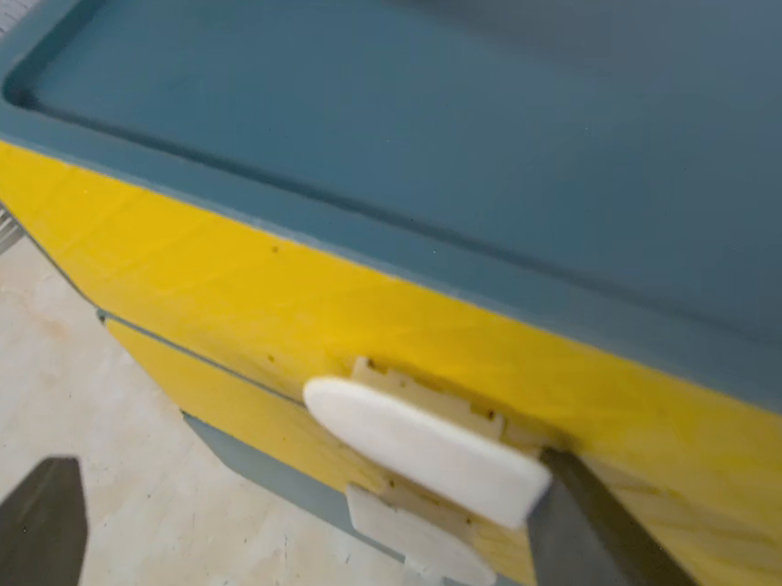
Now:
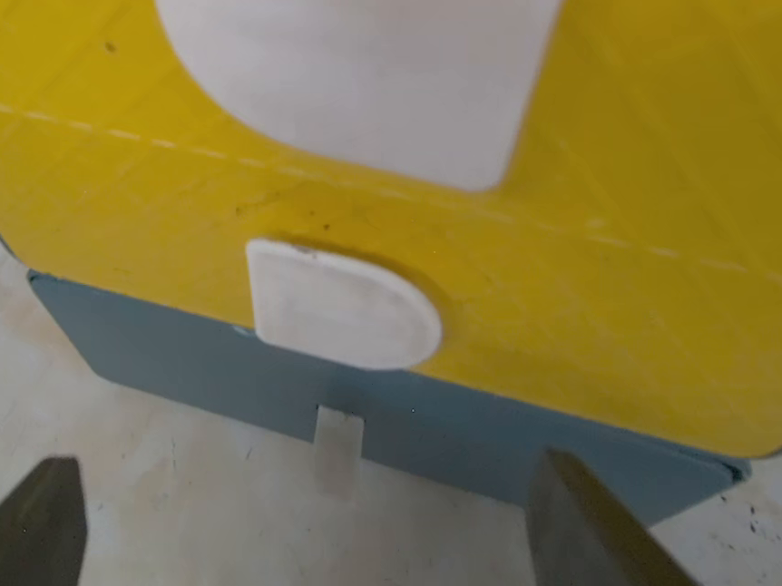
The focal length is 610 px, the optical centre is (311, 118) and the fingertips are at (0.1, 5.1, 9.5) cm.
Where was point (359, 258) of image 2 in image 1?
[429, 522]
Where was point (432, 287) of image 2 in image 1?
[484, 557]
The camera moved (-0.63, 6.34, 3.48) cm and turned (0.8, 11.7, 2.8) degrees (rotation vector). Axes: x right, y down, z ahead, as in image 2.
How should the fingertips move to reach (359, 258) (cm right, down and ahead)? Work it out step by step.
In image 1: (429, 522)
Lens distortion: small, but non-square pixels can throw off triangulation
Depth by eye ≈ 10.1 cm
Right of the camera = (x − centre x) × depth ÷ focal length = (359 − 311) × 10.1 ÷ 610 = 0.8 cm
Down from the camera = (y − centre y) × depth ÷ focal length = (258 − 118) × 10.1 ÷ 610 = 2.3 cm
From the fingertips = (right, down, depth) − fingertips = (0.8, 2.3, 10.1) − (0.1, 5.1, 9.5) = (0.7, -2.8, 0.6) cm
Between the fingers? no
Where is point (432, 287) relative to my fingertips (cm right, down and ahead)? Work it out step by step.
In image 1: (484, 557)
Lens distortion: small, but non-square pixels can throw off triangulation
Depth by eye ≈ 10.3 cm
Right of the camera ≈ 2.0 cm
Down from the camera ≈ 2.6 cm
From the fingertips = (right, down, depth) − fingertips = (2.0, 2.6, 10.3) − (0.1, 5.1, 9.5) = (1.9, -2.5, 0.8) cm
Between the fingers? no
